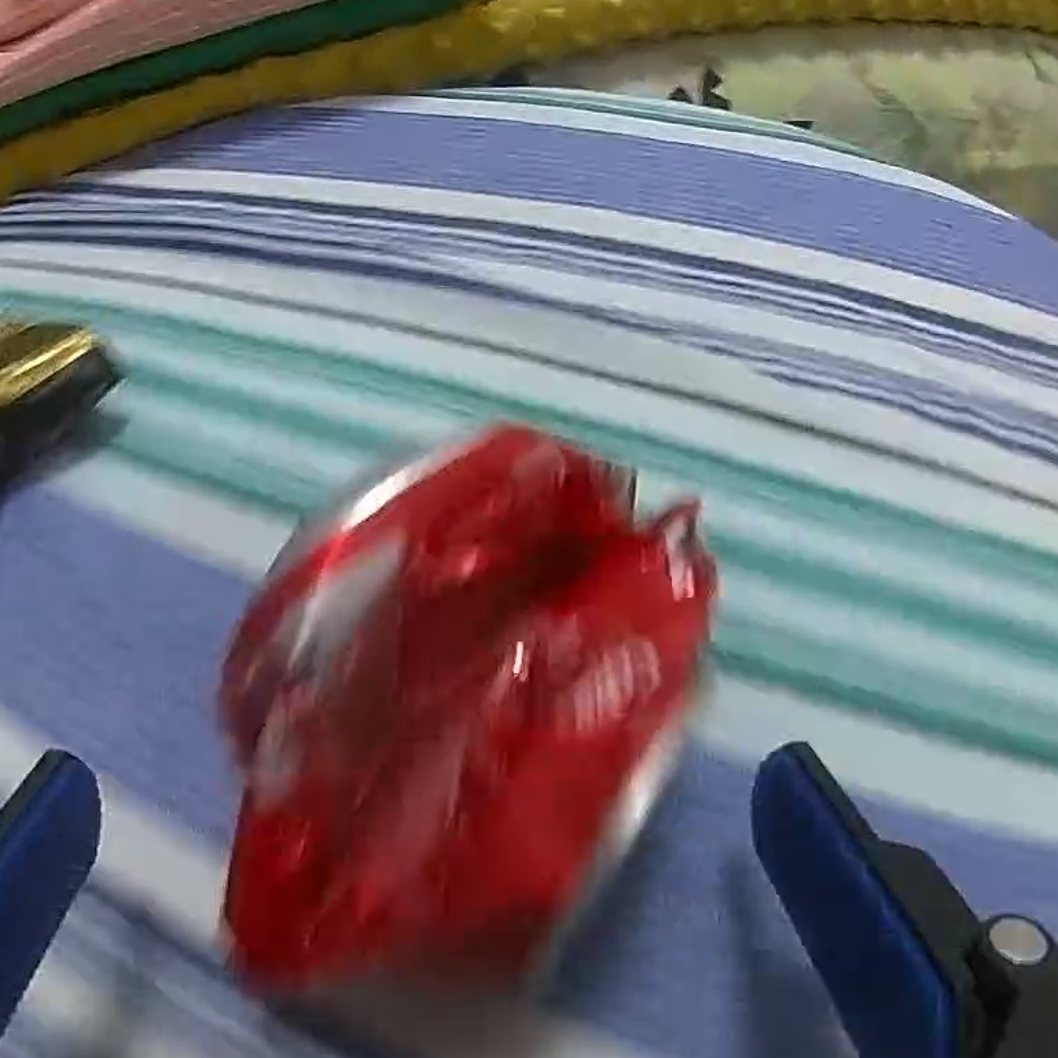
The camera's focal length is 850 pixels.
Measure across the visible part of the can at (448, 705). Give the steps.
Real size ≈ 5.8 cm
Endpoints: (222, 710), (690, 701)
Size in pixels = sqrt((690 - 222)^2 + (710 - 701)^2) = 468 px
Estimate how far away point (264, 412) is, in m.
0.201
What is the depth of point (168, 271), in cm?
24.7
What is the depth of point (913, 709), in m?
0.132
